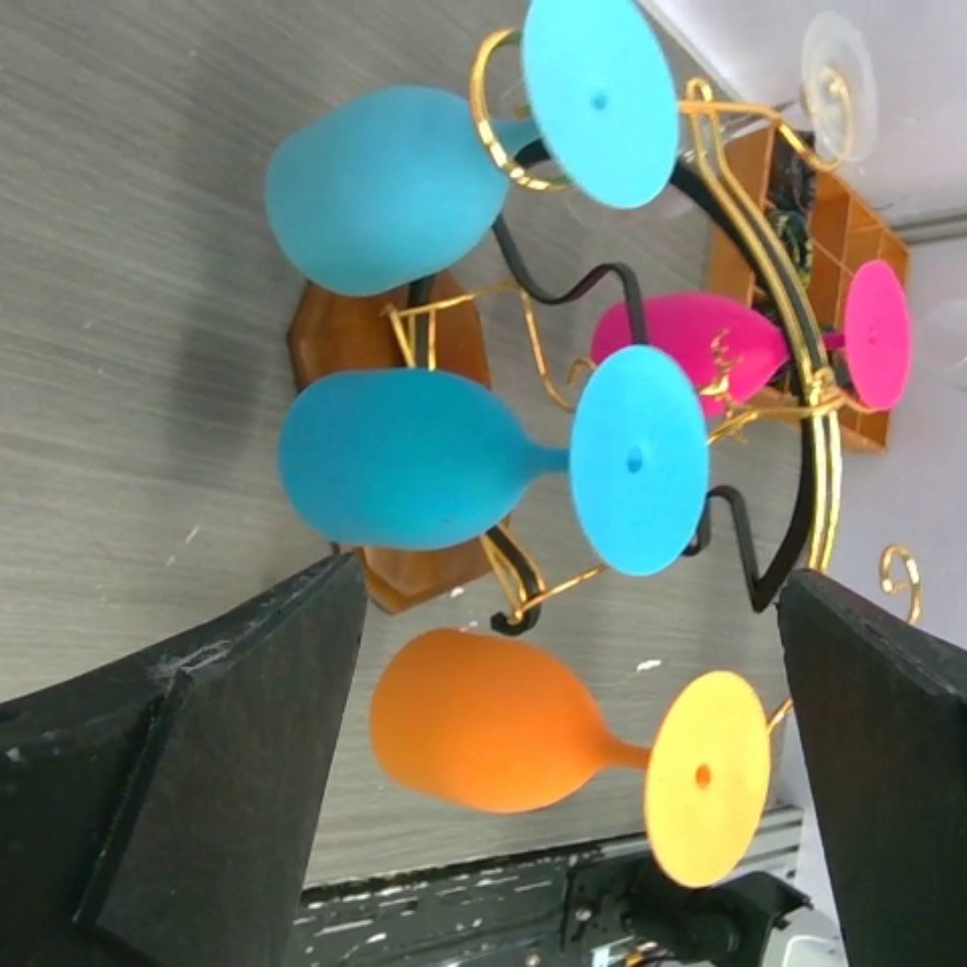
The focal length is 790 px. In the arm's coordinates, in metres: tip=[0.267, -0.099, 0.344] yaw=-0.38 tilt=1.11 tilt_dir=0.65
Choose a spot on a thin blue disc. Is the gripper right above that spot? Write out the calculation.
Thin blue disc: pixel (637, 444)
Going straight down, the gripper lands at: (79, 511)
Offset right in the picture ≈ 0.095 m
Offset up in the picture ≈ 0.030 m
Picture right, in the arm's axes = (cos(yaw), sin(yaw)) = (cos(-0.38), sin(-0.38)) = (0.929, -0.371)
Picture up, in the arm's axes = (-sin(yaw), cos(yaw)) = (0.371, 0.929)
Move = offset right * picture right + offset up * picture up = 0.095 * (0.929, -0.371) + 0.030 * (0.371, 0.929) = (0.099, -0.007) m
New position = tip + move = (0.267, -0.099) + (0.099, -0.007) = (0.366, -0.106) m
Length of the move = sqrt(0.099^2 + (-0.007)^2) = 0.099 m
Lined up (within 0.02 m)? 0.099 >= 0.02, so no
